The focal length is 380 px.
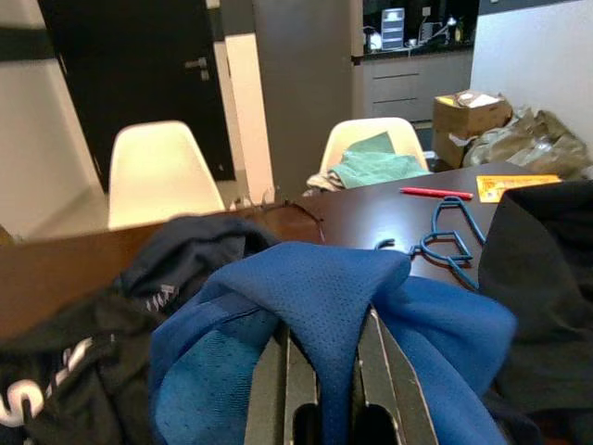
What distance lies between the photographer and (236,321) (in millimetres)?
109

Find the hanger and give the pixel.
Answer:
(449, 244)

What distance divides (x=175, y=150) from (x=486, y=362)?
4.078 feet

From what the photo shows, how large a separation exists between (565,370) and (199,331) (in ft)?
0.970

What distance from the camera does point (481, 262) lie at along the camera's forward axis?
1.325ft

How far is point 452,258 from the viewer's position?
0.507 metres

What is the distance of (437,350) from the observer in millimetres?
110

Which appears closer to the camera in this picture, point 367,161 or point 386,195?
point 386,195

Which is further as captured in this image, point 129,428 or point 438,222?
point 438,222

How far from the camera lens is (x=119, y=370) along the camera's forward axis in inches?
12.90

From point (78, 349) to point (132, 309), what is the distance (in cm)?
5.7

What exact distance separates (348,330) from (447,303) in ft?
0.184

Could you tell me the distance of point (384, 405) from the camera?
68 millimetres

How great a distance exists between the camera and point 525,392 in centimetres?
28.8

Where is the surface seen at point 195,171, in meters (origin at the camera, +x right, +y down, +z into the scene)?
(-0.338, -0.166, 1.261)

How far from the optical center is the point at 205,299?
12.6 cm

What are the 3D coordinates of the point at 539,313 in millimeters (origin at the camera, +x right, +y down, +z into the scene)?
(204, 77, 320)

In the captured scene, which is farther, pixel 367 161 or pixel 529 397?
pixel 367 161
